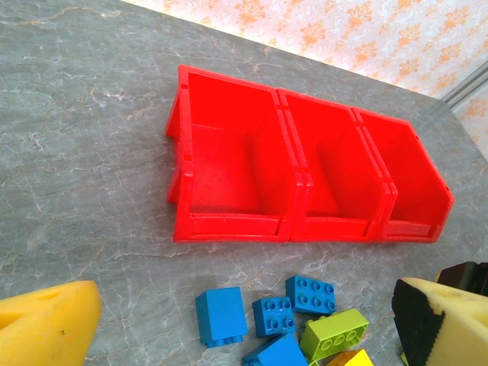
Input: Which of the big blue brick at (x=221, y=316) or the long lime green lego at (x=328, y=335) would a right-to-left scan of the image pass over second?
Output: the big blue brick
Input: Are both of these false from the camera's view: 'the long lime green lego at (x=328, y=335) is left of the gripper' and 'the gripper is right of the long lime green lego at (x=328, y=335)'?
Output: yes
